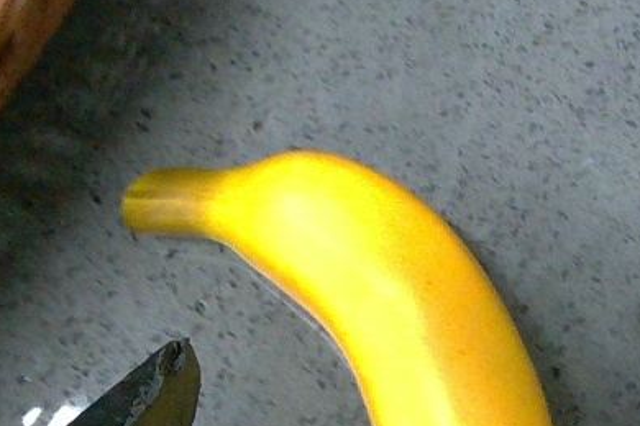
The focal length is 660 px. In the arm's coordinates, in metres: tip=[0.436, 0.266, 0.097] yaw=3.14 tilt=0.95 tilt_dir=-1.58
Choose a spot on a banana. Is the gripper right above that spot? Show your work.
Banana: pixel (389, 317)
Going straight down, the gripper lands at: (428, 383)
Error right in the picture ~ -0.008 m
Error up in the picture ~ 0.013 m
Picture right, in the arm's axes = (cos(yaw), sin(yaw)) = (cos(3.14), sin(3.14)) = (-1.000, 0.002)
Picture up, in the arm's axes = (-sin(yaw), cos(yaw)) = (-0.002, -1.000)
Move = error right * picture right + error up * picture up = -0.008 * (-1.000, 0.002) + 0.013 * (-0.002, -1.000) = (0.008, -0.013) m
New position = tip + move = (0.436, 0.266) + (0.008, -0.013) = (0.444, 0.253) m
Distance to move = sqrt(0.008**2 + (-0.013)**2) = 0.015 m
Lined up (within 0.02 m)? 0.015 < 0.02, so yes
